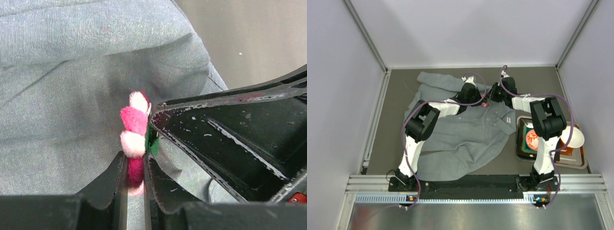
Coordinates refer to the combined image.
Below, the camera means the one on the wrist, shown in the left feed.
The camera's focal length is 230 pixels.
The gripper tips — how far from the brooch located at (x=134, y=124), in millimetres? Return JSON. -> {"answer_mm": 31}
